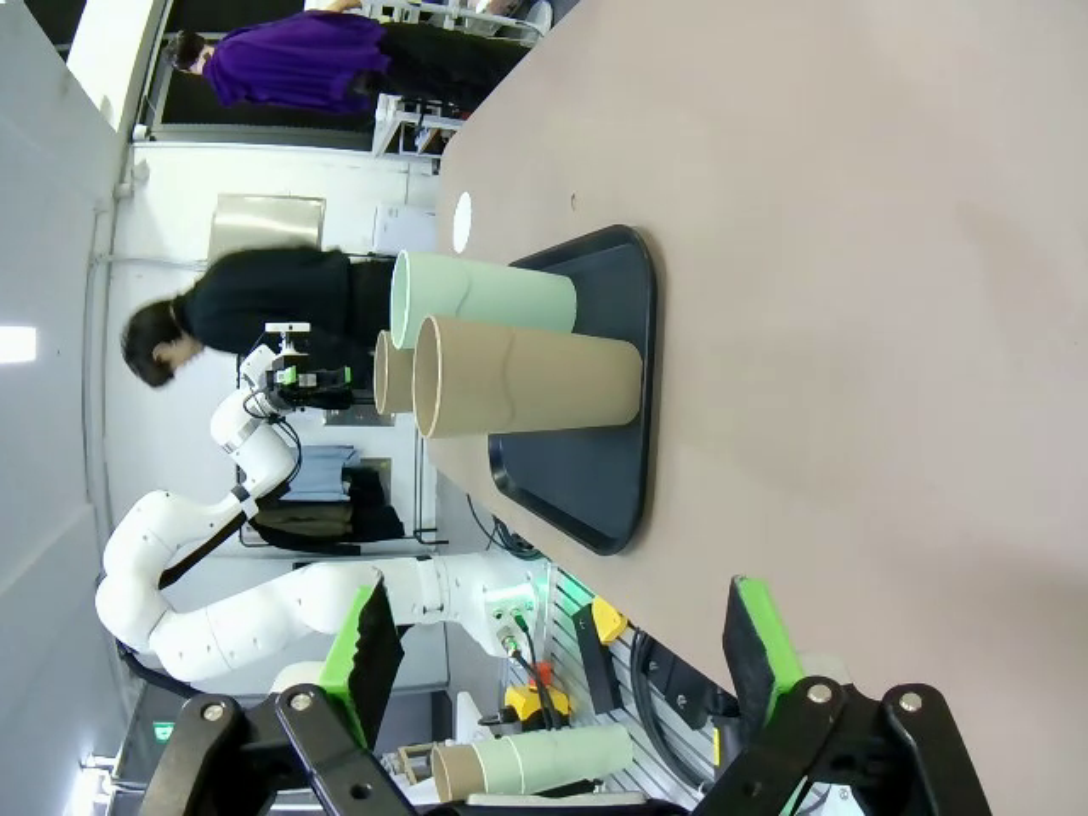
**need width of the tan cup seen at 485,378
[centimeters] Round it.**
I'd say 7 cm.

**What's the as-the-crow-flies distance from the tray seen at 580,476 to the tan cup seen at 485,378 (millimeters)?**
approx 185 mm

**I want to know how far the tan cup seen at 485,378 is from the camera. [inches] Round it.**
15 in.

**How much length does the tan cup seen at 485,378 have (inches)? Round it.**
It's 7 in long.

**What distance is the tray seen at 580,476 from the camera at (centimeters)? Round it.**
I'd say 55 cm.

